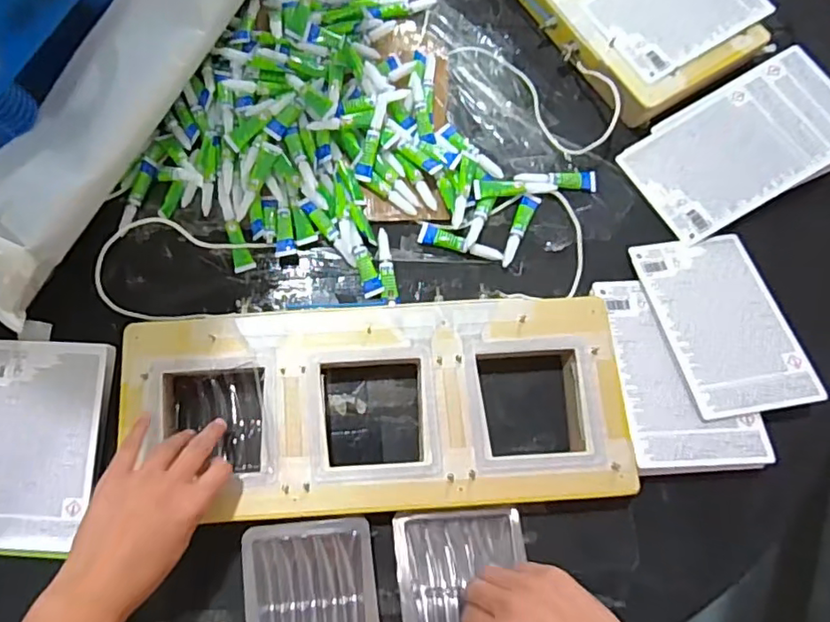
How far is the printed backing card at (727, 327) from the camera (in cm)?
52.2
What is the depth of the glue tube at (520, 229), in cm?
56.2
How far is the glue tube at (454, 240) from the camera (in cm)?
55.9
